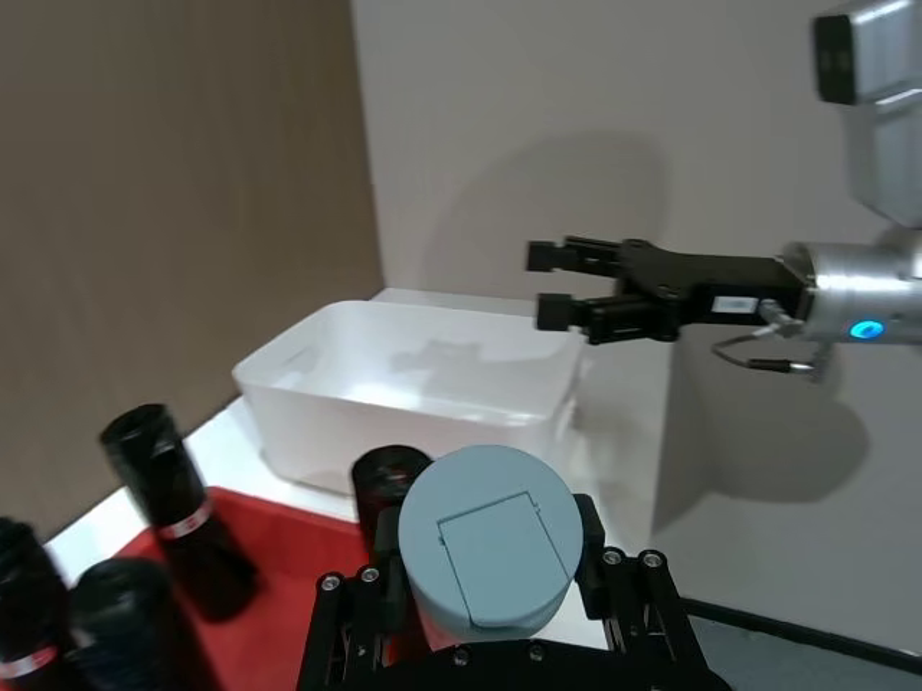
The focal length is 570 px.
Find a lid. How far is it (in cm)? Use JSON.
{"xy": [491, 540], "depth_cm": 15.5}
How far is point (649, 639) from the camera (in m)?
0.140
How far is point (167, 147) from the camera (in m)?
0.563
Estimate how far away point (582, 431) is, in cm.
60.1
